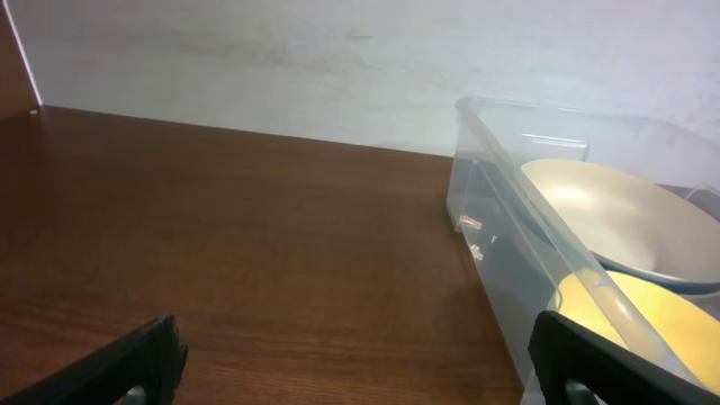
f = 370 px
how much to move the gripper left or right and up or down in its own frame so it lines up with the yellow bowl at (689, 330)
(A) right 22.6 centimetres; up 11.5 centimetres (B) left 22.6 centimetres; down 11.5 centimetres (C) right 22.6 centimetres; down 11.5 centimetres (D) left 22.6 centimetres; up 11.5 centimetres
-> C
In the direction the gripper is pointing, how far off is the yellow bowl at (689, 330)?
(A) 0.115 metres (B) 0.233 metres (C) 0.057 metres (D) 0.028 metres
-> A
